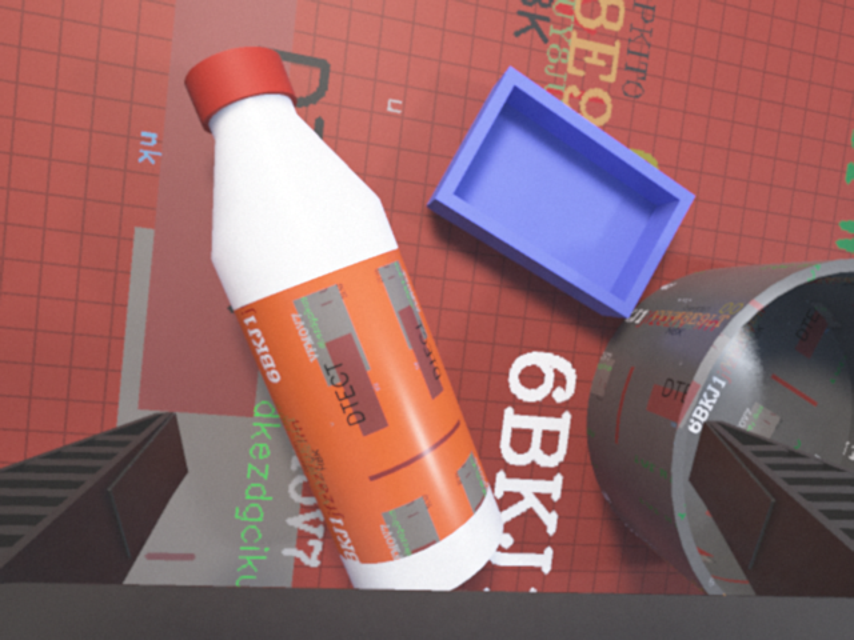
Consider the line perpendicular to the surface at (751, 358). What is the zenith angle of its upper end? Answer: about 0°
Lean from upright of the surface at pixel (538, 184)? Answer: about 90°
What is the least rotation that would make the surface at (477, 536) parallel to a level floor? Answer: about 35°
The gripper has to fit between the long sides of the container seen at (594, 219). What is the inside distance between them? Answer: about 4.5 centimeters
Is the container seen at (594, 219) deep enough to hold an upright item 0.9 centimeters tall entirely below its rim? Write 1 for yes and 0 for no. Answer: 1
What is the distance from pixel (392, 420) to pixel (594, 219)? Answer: about 12.0 centimeters
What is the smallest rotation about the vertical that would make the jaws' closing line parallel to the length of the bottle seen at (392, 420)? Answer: about 68°
